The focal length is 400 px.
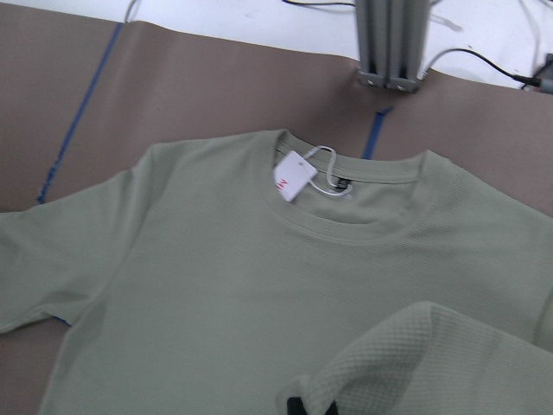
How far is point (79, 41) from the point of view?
593 mm

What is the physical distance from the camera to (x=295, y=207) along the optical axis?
17.49 inches

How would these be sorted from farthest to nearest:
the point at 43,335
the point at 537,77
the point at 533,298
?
1. the point at 43,335
2. the point at 537,77
3. the point at 533,298

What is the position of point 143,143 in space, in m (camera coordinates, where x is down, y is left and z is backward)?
(-0.080, 0.174, -0.516)

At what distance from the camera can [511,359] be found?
250mm

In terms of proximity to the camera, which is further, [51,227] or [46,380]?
[51,227]

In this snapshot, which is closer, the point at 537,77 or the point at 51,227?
the point at 537,77

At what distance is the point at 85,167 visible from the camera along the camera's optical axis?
52.9 cm

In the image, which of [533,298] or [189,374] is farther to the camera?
[189,374]

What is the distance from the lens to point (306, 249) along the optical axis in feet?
1.405

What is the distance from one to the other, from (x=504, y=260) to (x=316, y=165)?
0.210 metres

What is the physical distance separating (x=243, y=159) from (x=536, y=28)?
0.381 meters

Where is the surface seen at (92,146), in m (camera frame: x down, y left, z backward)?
(-0.080, 0.249, -0.535)

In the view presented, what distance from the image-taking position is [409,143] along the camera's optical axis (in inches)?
17.01

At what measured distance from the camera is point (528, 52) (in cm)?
46.6

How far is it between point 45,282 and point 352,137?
415 millimetres

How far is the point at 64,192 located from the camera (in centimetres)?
52.6

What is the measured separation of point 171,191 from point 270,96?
0.548ft

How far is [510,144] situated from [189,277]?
1.210 ft

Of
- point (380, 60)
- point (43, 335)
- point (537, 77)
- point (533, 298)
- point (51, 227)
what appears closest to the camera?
point (533, 298)

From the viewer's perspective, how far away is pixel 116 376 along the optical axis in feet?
1.441

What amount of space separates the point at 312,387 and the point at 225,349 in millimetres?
272

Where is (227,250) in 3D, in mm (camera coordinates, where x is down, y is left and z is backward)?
(50, 56, -450)
